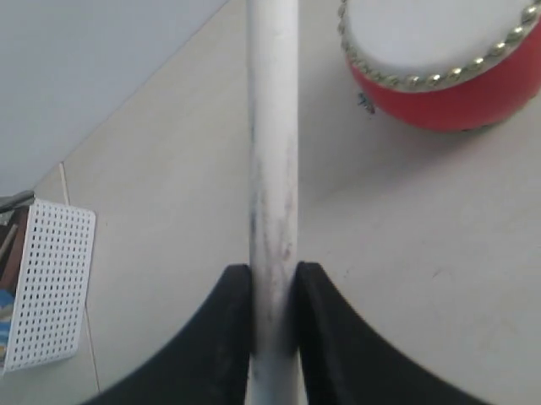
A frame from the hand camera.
Prompt: how long the white slotted basket is? I need it in cm. Digits only.
Response: 19.0

Prompt: Measure the width of the white slotted basket from the image. I need it in cm. Digits only.
Response: 8.6

